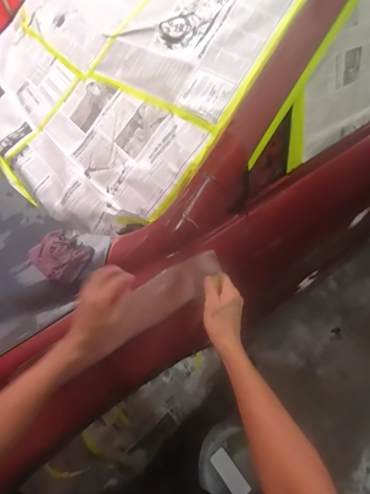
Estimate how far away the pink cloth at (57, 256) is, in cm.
64.1
